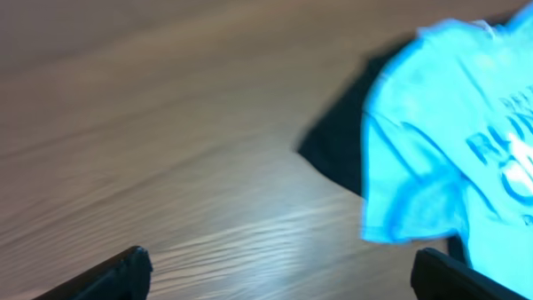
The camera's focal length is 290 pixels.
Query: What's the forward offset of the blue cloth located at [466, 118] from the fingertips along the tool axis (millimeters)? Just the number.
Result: 295
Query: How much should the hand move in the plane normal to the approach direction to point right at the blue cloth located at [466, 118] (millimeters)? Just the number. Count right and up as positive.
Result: [243, -40]
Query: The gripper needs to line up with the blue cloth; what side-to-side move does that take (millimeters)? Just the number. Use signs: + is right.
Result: 243
